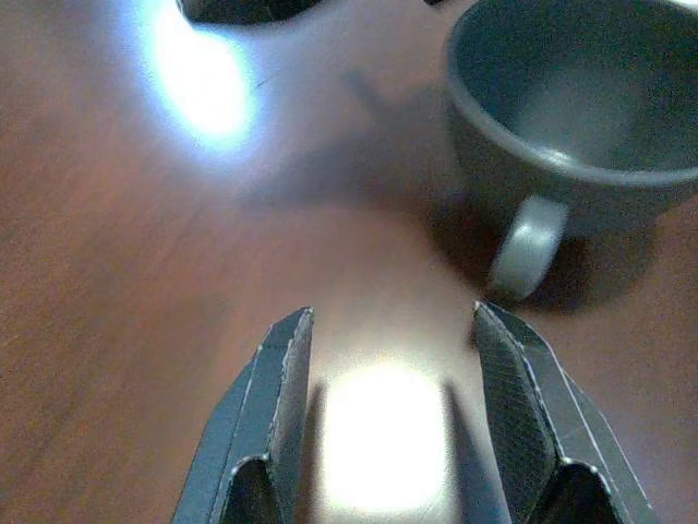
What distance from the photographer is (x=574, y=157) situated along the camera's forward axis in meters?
0.20

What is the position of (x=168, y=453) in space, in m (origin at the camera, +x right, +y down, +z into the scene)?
(-0.062, 0.066, 0.146)

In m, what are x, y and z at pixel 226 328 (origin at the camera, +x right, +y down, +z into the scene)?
(-0.048, 0.027, 0.168)

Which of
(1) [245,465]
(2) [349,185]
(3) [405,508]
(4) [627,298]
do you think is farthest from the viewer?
(2) [349,185]

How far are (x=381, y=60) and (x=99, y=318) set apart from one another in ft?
0.66

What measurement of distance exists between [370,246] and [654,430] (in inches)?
4.68

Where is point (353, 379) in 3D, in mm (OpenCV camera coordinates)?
(0, 43, 156)

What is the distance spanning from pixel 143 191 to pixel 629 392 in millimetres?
218

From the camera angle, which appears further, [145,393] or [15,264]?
[15,264]

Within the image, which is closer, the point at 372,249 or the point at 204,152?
the point at 372,249

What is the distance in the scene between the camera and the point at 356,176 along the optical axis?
0.21 meters

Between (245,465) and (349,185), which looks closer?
(245,465)

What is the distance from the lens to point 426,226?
192 mm

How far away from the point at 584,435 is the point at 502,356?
24 millimetres

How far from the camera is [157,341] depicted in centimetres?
16.6

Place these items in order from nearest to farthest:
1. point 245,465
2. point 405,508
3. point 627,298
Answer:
1. point 245,465
2. point 405,508
3. point 627,298

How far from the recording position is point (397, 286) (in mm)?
177

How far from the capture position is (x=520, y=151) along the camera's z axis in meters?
0.13

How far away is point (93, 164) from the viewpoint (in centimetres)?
22.2

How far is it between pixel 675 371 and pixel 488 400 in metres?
0.10

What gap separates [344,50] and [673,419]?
24.3 cm

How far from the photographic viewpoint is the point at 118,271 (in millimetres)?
185

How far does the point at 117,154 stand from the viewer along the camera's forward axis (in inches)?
8.89
